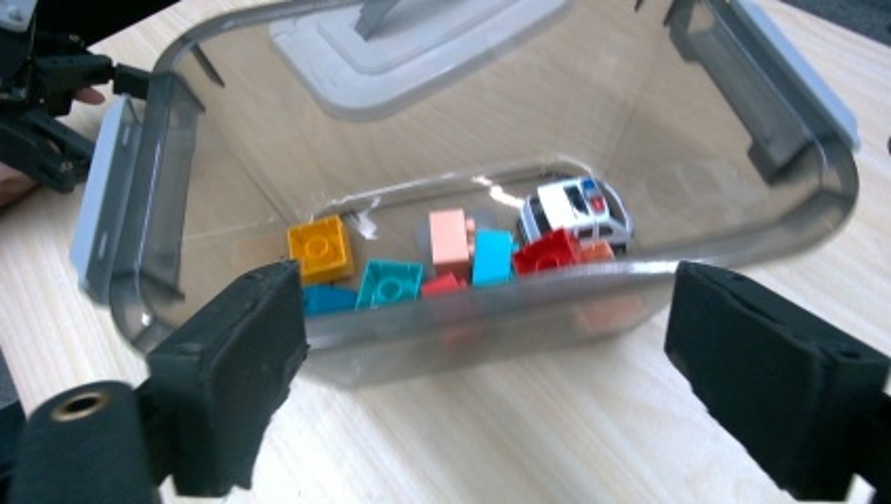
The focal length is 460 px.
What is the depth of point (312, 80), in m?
0.24
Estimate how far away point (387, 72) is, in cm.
24.3
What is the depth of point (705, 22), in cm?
19.2
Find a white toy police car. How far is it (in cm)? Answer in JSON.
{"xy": [576, 204], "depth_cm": 24.5}
